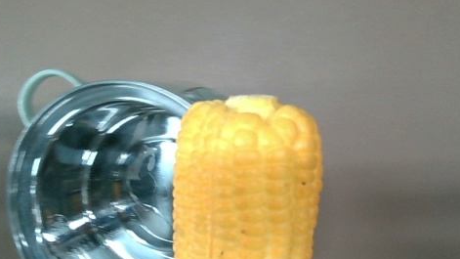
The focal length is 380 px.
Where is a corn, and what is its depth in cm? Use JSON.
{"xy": [248, 181], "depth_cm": 10.8}
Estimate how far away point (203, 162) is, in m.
0.109
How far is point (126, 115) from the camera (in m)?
0.375
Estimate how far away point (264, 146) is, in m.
0.108
